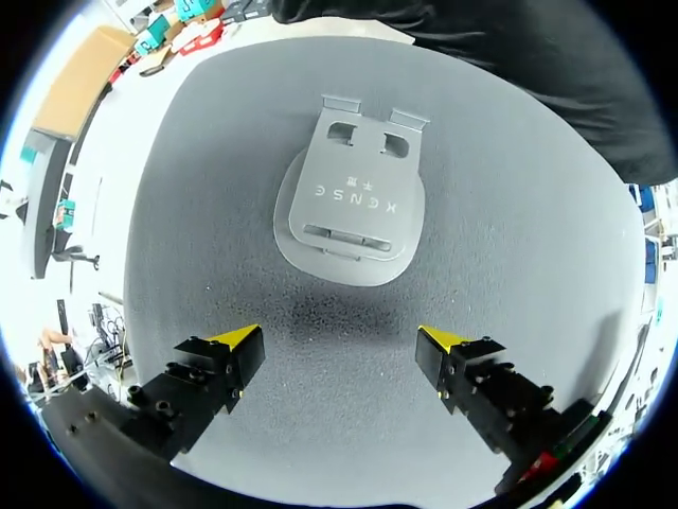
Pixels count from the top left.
The point at (x=234, y=371) appears at a camera distance of 69 mm.
The point at (x=224, y=129) appears at a camera distance of 125 mm.
The point at (x=323, y=126) appears at a camera distance of 108 mm.
The point at (x=453, y=346) appears at a camera distance of 74 mm.
The point at (x=385, y=124) appears at a camera distance of 109 mm.
The point at (x=181, y=200) appears at a camera distance of 121 mm.
The camera sees the point at (x=229, y=399) at a depth of 62 mm.
Measured in 3D, the distance from the point at (x=385, y=124) to the point at (x=453, y=346) is 114 mm.
